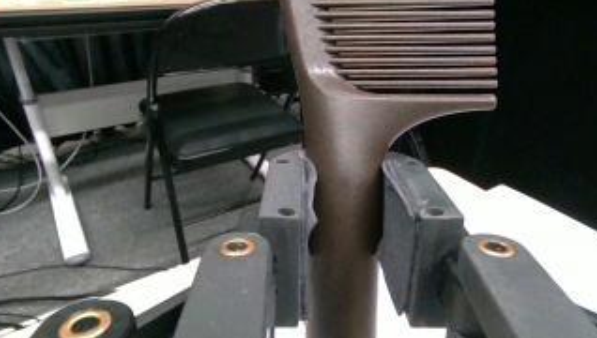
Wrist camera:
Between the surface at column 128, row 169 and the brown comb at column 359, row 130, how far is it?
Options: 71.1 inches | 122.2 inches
71.1 inches

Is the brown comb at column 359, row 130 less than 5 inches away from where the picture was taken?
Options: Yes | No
Yes

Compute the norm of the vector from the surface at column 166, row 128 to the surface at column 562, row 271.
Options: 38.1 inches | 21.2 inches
38.1 inches

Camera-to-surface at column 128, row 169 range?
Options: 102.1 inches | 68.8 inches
68.8 inches

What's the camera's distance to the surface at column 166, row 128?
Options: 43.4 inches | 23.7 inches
43.4 inches

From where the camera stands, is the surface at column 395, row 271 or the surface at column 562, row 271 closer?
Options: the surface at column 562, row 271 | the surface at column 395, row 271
the surface at column 395, row 271

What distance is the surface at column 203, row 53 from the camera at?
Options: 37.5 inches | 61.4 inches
37.5 inches

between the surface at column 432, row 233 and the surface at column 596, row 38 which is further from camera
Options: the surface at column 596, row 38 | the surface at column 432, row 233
the surface at column 596, row 38

